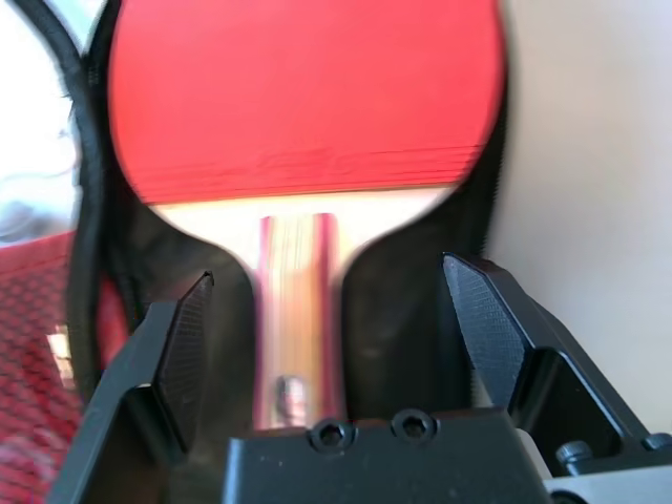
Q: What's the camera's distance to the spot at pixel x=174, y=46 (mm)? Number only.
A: 165
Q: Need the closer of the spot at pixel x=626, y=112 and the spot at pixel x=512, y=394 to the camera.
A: spot at pixel x=512, y=394
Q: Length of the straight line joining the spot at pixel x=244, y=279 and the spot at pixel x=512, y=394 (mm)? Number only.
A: 99
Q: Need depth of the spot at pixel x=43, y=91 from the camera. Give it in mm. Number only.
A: 193
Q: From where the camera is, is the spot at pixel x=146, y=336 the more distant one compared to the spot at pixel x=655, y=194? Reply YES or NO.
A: NO
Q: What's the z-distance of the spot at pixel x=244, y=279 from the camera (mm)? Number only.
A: 154
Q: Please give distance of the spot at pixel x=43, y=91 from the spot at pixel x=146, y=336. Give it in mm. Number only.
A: 170
